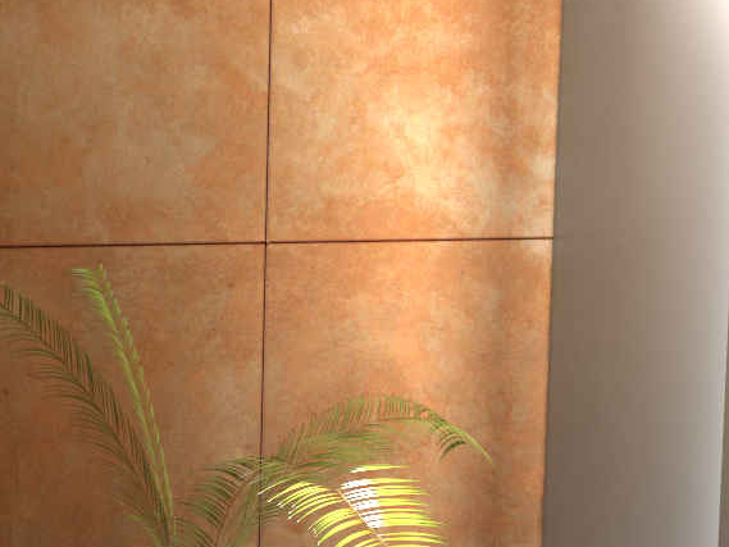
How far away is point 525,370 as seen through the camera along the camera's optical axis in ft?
10.1

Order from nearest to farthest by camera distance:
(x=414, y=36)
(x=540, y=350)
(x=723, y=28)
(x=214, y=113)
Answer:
(x=723, y=28), (x=214, y=113), (x=414, y=36), (x=540, y=350)

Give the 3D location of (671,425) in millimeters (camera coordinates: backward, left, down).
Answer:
(-2661, -690, 340)

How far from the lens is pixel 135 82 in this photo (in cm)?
255

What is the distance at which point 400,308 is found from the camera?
291 centimetres

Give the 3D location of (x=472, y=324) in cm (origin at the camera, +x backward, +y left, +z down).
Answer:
(-300, -28, 13)

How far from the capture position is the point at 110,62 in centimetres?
252

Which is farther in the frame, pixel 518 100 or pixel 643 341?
pixel 518 100

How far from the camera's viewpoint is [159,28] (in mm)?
2557

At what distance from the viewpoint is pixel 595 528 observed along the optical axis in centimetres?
294

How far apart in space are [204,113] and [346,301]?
0.59 meters

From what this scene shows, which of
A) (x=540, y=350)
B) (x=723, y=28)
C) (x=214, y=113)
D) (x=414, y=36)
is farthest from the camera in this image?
(x=540, y=350)

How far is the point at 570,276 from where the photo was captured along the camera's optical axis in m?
2.99

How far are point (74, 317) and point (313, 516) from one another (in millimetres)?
796

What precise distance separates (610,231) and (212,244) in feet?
3.19

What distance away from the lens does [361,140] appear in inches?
110

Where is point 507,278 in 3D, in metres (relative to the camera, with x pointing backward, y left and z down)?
(-3.03, -0.37, 0.01)

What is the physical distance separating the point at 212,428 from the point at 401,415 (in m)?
0.50

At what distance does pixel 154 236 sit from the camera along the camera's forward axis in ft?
8.59

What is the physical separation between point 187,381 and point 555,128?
1.17 meters

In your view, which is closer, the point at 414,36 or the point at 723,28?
the point at 723,28

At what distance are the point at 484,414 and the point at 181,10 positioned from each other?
131cm
